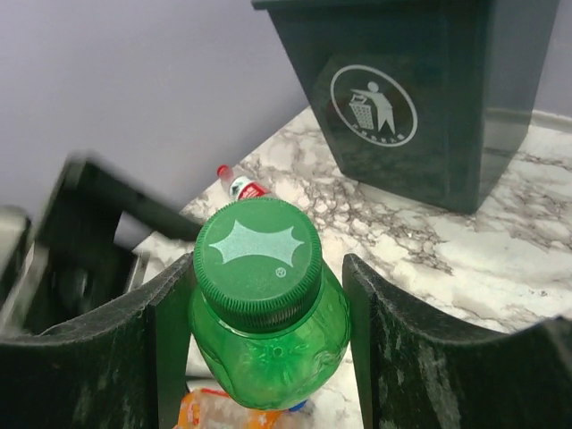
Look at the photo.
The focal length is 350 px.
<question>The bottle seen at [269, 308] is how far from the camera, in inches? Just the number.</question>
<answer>4.0</answer>
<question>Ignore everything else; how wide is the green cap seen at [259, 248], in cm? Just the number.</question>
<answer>4.0</answer>
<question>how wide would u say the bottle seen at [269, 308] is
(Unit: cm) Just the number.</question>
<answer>5.5</answer>
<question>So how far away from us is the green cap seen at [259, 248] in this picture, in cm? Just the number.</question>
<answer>11.0</answer>
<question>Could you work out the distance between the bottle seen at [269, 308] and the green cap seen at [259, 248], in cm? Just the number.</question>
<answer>1.9</answer>
